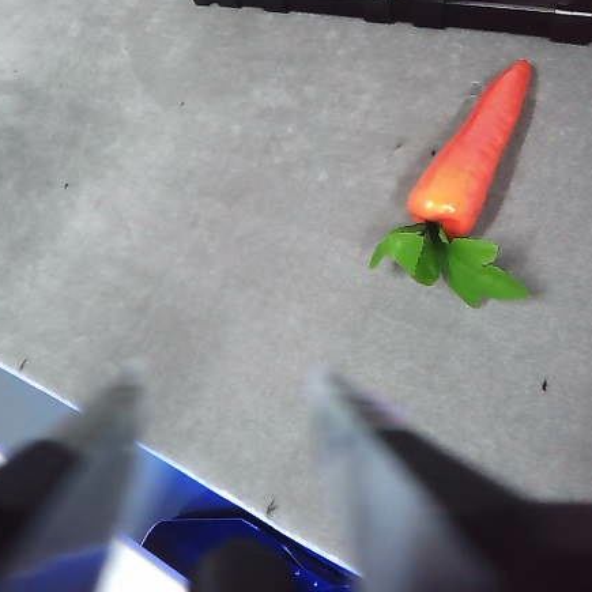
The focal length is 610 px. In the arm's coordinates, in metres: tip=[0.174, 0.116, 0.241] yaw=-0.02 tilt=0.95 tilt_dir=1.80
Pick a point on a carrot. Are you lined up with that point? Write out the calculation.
Carrot: pixel (448, 196)
Spot straight below the gripper: (374, 530)
Error right in the image ~ 0.068 m
Error up in the image ~ 0.167 m
Image right, in the arm's axes = (cos(yaw), sin(yaw)) = (cos(-0.02), sin(-0.02)) = (1.000, -0.020)
Image up, in the arm's axes = (-sin(yaw), cos(yaw)) = (0.020, 1.000)
Move = error right * image right + error up * image up = 0.068 * (1.000, -0.020) + 0.167 * (0.020, 1.000) = (0.071, 0.166) m
New position = tip + move = (0.174, 0.116) + (0.071, 0.166) = (0.245, 0.282) m
Distance to move = sqrt(0.071**2 + 0.166**2) = 0.181 m
Lined up (within 0.02 m)? 0.181 >= 0.02, so no
